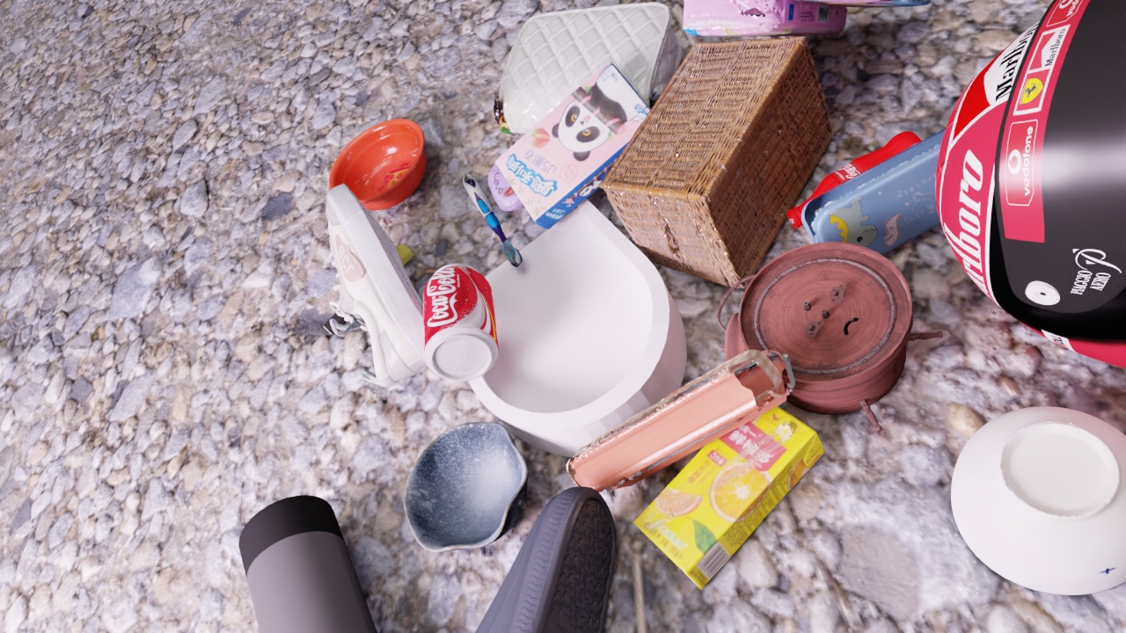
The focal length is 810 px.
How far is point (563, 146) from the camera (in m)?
0.778
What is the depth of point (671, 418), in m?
0.557
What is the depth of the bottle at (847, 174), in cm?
67.9
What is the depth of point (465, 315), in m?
0.690
